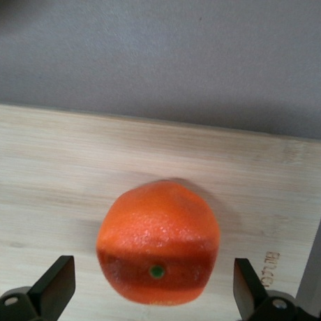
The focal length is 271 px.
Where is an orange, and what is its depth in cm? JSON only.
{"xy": [157, 243], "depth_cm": 14.1}
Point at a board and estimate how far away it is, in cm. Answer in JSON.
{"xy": [51, 181], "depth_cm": 19.2}
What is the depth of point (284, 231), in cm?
19.4
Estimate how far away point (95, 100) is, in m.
0.185
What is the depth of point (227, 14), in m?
0.166
